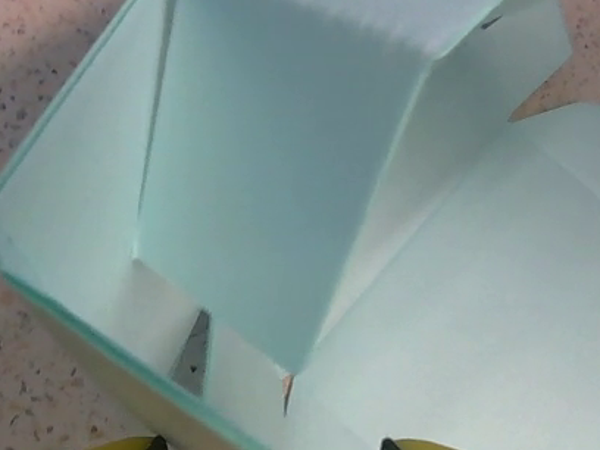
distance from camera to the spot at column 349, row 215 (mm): 71
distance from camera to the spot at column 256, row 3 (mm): 72
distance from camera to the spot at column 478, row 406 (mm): 186
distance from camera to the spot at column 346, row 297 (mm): 191
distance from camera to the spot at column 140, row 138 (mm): 84
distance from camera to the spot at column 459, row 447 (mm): 179
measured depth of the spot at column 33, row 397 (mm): 155
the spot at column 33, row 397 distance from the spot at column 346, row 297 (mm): 100
